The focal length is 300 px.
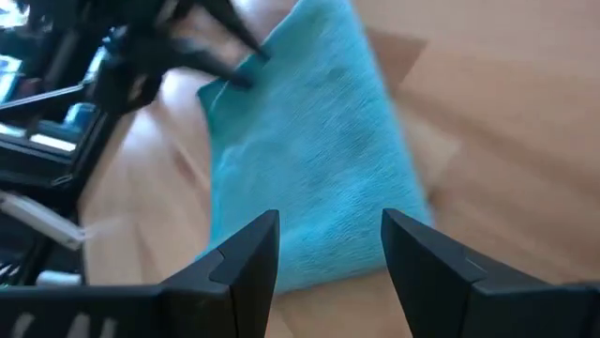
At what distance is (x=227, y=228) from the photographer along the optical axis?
23.9 cm

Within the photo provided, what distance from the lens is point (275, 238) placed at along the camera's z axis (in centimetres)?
9.3

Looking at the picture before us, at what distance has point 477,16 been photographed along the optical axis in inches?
6.30

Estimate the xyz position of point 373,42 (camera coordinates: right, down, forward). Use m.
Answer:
(0.047, -0.084, 0.201)

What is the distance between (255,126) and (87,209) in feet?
1.345

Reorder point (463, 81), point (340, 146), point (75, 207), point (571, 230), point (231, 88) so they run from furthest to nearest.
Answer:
point (75, 207)
point (231, 88)
point (340, 146)
point (463, 81)
point (571, 230)

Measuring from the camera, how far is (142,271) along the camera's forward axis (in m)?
0.314

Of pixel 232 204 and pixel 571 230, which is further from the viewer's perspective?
pixel 232 204

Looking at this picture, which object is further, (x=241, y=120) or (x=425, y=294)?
(x=241, y=120)

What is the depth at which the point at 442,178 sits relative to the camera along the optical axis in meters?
0.148

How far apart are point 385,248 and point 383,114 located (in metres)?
0.098

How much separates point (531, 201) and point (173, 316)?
5.46 inches

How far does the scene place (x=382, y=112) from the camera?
0.178 metres

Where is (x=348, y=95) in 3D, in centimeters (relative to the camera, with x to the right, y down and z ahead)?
(3.0, -4.9, 19.9)

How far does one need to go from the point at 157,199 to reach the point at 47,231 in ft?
0.872

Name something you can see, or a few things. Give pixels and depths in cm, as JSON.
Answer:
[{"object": "teal towel", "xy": [309, 149], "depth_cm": 20.8}]

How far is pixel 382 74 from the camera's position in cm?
18.9

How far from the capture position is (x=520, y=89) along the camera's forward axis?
13.7cm
